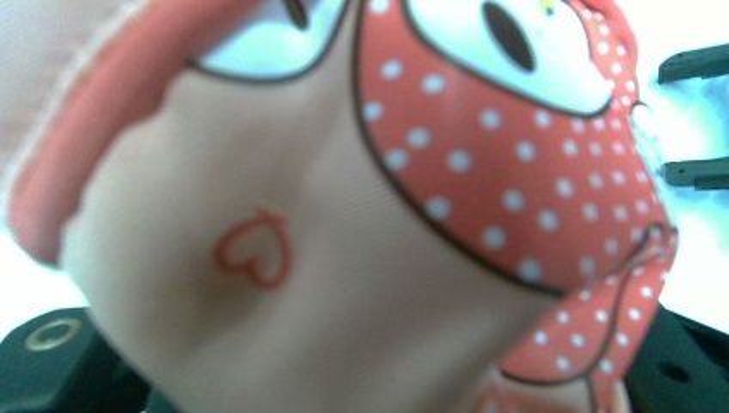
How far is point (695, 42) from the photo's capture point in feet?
0.911

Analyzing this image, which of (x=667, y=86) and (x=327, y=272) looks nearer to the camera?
(x=327, y=272)

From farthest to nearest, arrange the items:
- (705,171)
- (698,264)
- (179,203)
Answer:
1. (698,264)
2. (705,171)
3. (179,203)

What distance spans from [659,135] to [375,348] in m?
0.297

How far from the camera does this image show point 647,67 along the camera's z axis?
0.876 feet

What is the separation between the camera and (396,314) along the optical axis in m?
0.054

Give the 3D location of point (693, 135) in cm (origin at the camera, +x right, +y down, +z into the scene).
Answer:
(23.1, -5.0, 26.0)

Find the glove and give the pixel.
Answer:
(344, 214)

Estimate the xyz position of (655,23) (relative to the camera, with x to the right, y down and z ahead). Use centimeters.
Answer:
(21.7, -13.7, 27.6)

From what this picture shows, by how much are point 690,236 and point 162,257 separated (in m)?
0.315

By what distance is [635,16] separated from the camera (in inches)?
10.82

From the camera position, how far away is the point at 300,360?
2.12 inches

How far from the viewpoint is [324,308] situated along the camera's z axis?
0.177 feet

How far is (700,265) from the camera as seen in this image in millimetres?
245

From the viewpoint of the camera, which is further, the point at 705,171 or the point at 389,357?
the point at 705,171

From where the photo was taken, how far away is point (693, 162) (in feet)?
0.734

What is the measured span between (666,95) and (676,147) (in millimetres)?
38
